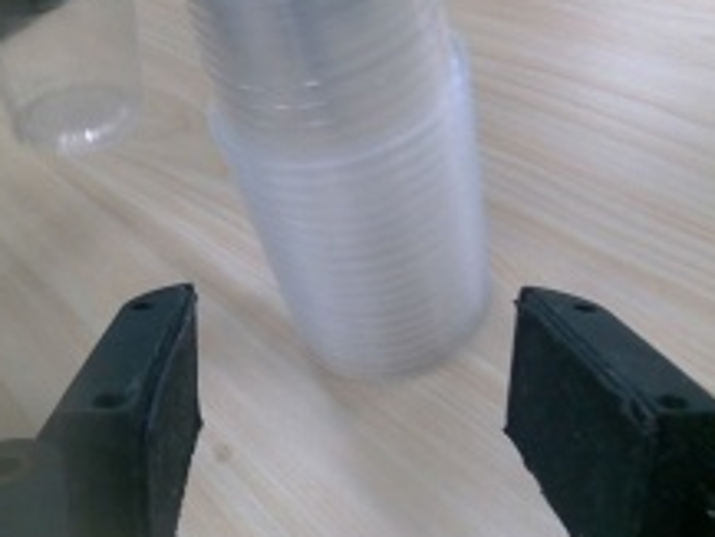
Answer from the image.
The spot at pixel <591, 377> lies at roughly 3.3 inches from the camera.
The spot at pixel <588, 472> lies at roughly 3.3 inches from the camera.
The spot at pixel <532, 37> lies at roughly 14.1 inches from the camera.
